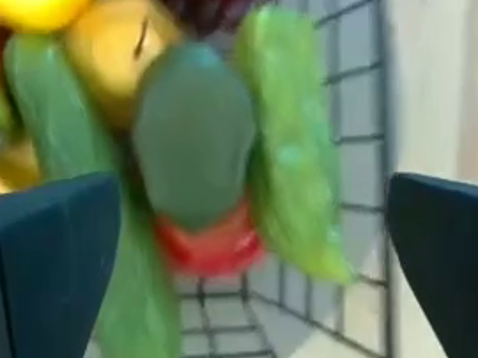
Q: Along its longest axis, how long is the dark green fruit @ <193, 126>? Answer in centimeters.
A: 7.0
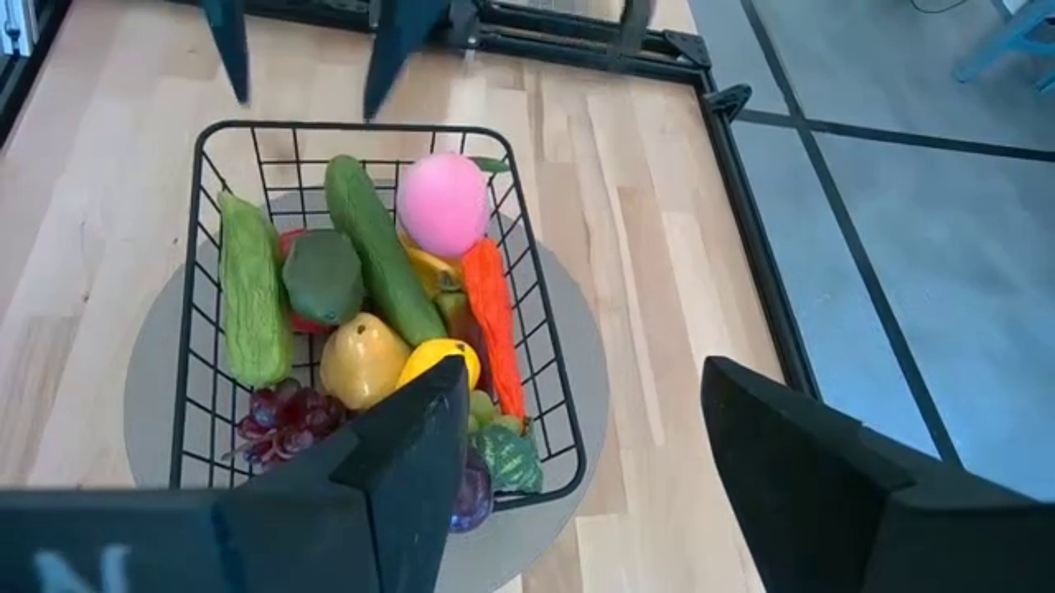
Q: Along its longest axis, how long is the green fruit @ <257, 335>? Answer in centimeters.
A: 12.5
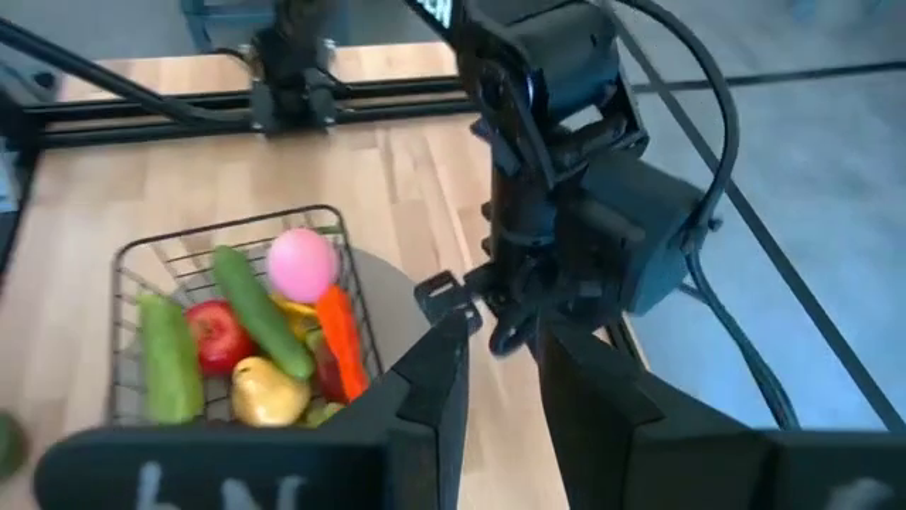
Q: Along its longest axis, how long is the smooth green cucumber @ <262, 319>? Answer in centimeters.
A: 15.9
